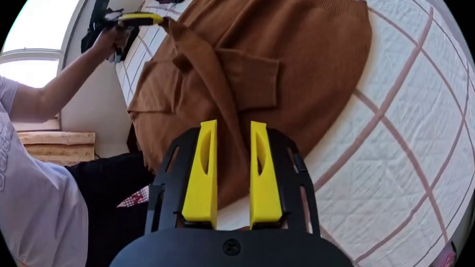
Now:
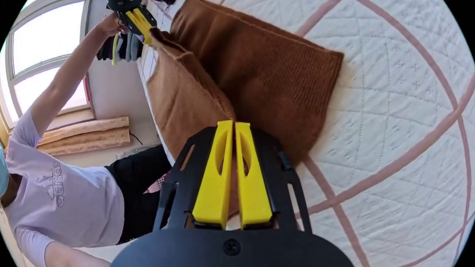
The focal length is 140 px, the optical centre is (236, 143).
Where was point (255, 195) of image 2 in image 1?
moved
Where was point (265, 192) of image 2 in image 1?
moved
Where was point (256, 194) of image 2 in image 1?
moved
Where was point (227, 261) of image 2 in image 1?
on the gripper
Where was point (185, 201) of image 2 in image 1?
on the gripper
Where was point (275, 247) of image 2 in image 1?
on the gripper
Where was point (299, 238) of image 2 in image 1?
on the gripper
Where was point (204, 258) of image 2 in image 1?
on the gripper
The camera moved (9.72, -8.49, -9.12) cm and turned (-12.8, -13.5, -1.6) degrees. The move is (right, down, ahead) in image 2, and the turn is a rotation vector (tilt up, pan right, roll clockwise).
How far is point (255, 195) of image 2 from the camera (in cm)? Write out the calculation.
In image 1: it moved, so can't triangulate
Depth ~ 6.9 cm
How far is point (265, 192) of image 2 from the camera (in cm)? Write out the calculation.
In image 1: it moved, so can't triangulate
Depth ~ 7.0 cm
